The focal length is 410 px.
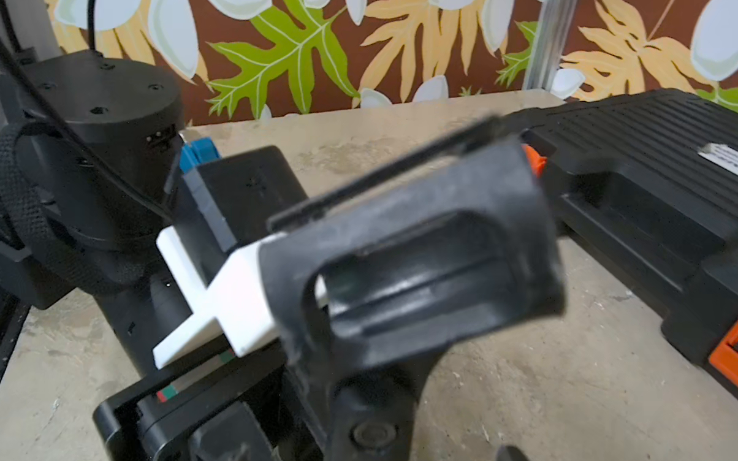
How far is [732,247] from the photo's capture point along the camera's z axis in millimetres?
285

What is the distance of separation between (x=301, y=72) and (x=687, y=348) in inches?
22.61

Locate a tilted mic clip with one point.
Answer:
(416, 265)

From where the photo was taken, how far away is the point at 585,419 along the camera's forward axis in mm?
267

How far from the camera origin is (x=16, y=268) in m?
0.200

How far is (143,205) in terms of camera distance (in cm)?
17.4

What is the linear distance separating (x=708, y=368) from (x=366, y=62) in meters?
0.567

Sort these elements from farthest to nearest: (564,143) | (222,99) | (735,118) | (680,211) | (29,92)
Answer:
(222,99)
(735,118)
(564,143)
(680,211)
(29,92)

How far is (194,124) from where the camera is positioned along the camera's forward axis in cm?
64.0

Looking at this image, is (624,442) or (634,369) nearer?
(624,442)

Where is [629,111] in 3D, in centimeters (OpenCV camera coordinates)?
(28.6, -12.2, 45.7)

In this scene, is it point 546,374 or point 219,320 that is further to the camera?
point 546,374

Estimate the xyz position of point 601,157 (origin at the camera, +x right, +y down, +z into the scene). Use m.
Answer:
(0.209, -0.061, 0.375)

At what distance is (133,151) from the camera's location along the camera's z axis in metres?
0.160

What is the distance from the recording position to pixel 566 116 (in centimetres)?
44.4

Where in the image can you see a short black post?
(367, 445)

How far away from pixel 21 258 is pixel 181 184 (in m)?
0.147

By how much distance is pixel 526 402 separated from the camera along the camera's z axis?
275 millimetres

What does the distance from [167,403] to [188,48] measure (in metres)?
0.557
